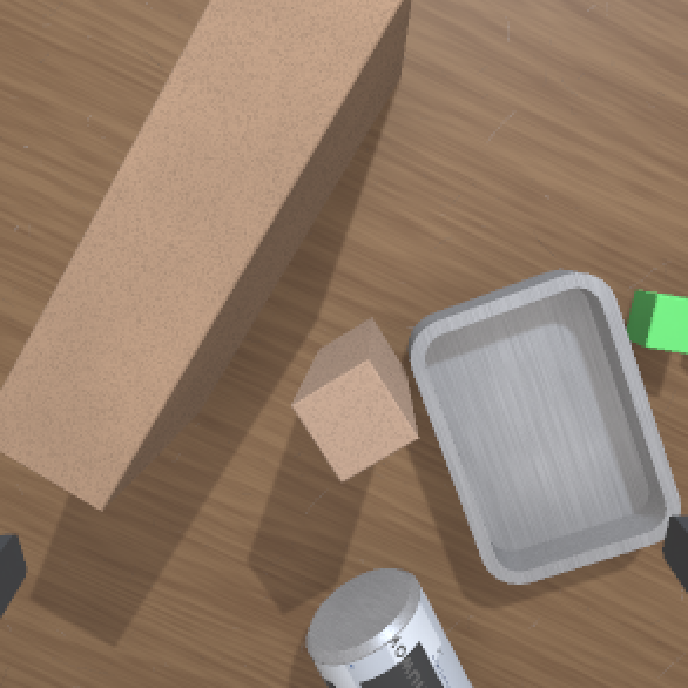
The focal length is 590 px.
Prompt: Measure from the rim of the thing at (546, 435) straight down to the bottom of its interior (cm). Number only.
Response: 2.2

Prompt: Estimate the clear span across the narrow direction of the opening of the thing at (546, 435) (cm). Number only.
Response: 10.1

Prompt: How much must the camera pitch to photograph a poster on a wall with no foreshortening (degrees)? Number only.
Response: 79

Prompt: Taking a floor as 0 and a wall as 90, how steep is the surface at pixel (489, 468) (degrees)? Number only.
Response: 0

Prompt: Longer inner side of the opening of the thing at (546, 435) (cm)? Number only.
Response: 14.9

